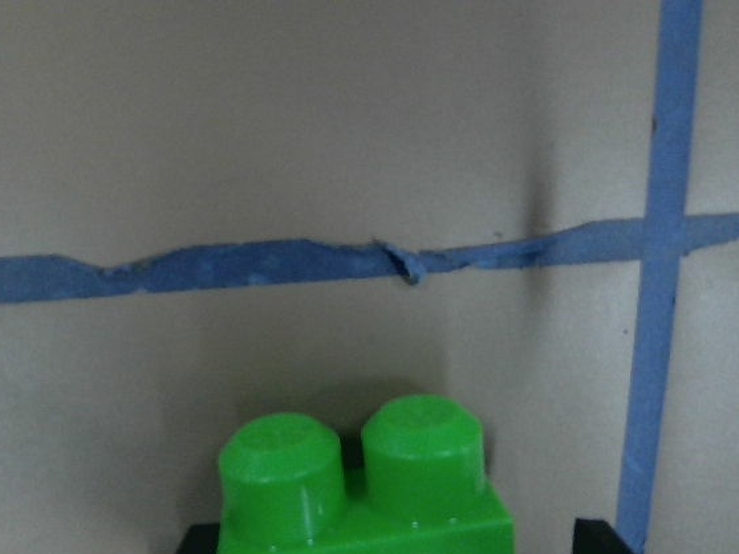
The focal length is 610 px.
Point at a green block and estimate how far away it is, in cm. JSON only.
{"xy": [394, 546], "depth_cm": 12.7}
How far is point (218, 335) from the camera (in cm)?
14.3
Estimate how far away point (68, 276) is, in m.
0.135
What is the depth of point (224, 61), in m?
0.127
